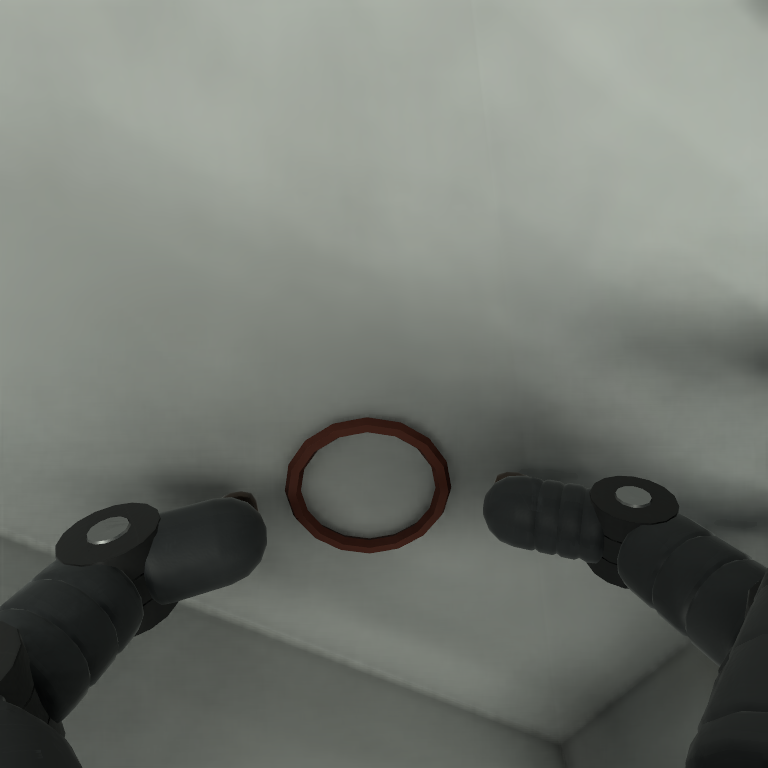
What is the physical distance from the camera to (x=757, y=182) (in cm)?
10.4

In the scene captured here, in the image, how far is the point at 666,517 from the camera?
0.098m

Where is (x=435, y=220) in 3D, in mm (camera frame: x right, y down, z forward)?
(10, -33, 105)

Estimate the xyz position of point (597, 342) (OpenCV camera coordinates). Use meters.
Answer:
(0.048, -0.009, 0.118)

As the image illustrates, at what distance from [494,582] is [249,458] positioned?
0.259ft

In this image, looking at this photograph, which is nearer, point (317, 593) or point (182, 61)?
point (182, 61)

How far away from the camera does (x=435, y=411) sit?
0.411 feet

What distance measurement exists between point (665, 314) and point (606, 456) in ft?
0.125

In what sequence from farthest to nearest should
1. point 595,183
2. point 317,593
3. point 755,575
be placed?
point 317,593, point 595,183, point 755,575

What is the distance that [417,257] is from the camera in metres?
0.109

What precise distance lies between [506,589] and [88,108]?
6.01 inches

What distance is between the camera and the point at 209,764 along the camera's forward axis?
12.2 centimetres

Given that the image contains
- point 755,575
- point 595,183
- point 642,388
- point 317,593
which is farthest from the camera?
point 317,593

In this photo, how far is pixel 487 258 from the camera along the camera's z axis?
0.358ft

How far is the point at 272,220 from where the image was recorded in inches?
4.11

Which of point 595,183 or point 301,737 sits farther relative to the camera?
point 301,737

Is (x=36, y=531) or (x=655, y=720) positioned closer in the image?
(x=36, y=531)

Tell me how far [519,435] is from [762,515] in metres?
0.075

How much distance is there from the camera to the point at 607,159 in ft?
0.332

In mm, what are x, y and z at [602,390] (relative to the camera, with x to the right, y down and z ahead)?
(52, 2, 124)

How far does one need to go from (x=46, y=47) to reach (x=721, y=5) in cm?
11.6

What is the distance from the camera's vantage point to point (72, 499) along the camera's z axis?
13.4 cm

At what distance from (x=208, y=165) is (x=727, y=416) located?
130 mm
